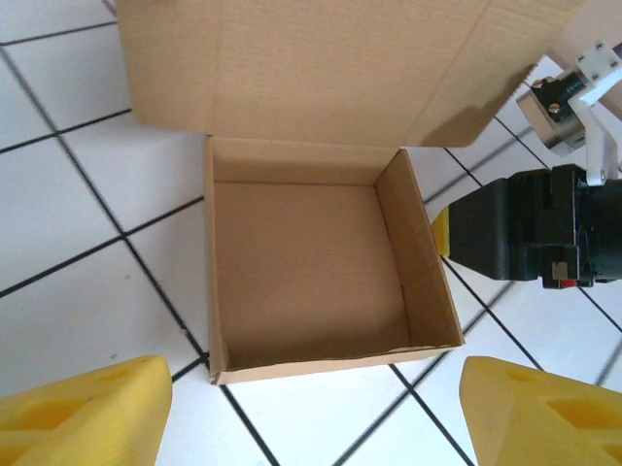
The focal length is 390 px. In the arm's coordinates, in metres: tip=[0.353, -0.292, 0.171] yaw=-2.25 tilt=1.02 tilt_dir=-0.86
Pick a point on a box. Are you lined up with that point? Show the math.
Box: pixel (309, 92)
Spot straight below the gripper: (239, 424)
Offset right in the image ≈ 0.013 m
Offset up in the image ≈ 0.170 m
Image right, in the arm's axes = (cos(yaw), sin(yaw)) = (cos(-2.25), sin(-2.25)) = (-0.628, -0.778)
Image up, in the arm's axes = (-sin(yaw), cos(yaw)) = (0.778, -0.628)
Move = offset right × image right + offset up × image up = 0.013 × (-0.628, -0.778) + 0.170 × (0.778, -0.628) = (0.124, -0.117) m
Goal = tip + move = (0.353, -0.292) + (0.124, -0.117) = (0.477, -0.409) m
Length of the move = √(0.124² + (-0.117)²) = 0.170 m
Lined up (within 0.02 m)? 0.170 ≥ 0.02, so no
